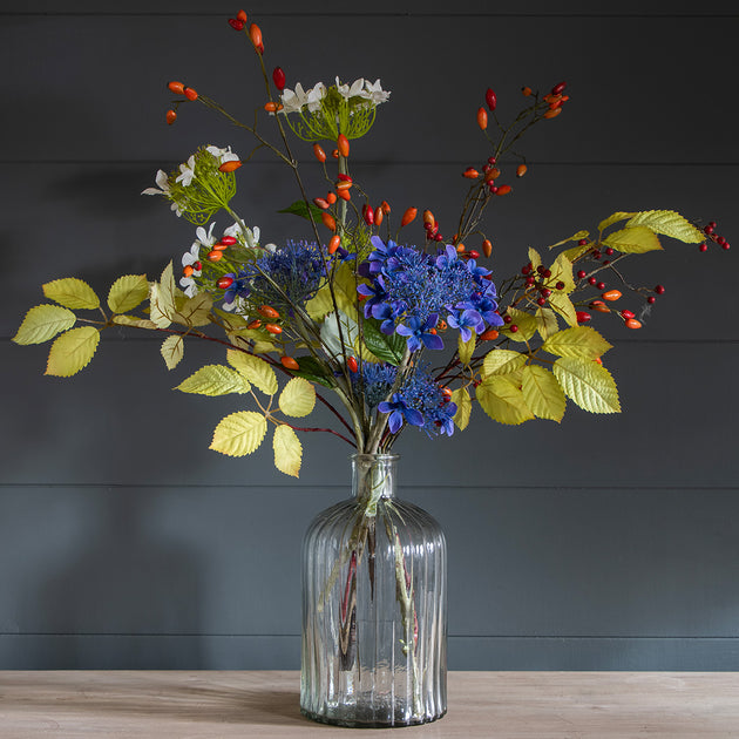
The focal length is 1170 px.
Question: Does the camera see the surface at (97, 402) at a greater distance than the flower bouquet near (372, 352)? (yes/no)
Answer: Yes

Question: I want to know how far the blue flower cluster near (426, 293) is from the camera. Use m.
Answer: That's 1.009 metres.

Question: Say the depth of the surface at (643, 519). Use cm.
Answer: 132.0 centimetres or so.

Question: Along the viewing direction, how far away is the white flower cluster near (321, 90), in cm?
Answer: I'd estimate 112.5 centimetres.

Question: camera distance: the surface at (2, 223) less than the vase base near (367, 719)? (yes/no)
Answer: No

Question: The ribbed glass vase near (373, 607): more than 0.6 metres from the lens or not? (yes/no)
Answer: Yes

